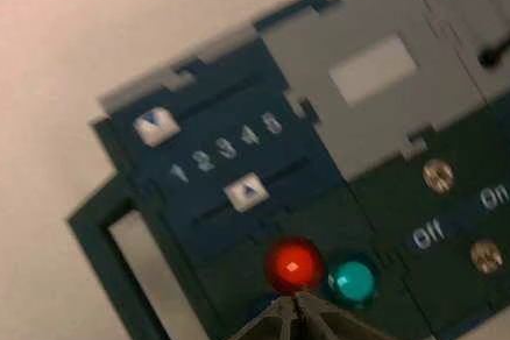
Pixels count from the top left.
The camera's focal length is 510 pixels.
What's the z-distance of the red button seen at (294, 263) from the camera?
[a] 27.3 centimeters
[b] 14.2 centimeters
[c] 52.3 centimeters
[a] 27.3 centimeters
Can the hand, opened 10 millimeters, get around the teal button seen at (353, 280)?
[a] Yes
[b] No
[b] No
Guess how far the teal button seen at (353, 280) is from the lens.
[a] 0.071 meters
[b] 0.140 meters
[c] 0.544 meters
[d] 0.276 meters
[d] 0.276 meters
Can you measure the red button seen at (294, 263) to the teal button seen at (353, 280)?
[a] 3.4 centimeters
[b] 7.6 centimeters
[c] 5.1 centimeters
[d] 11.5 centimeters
[a] 3.4 centimeters
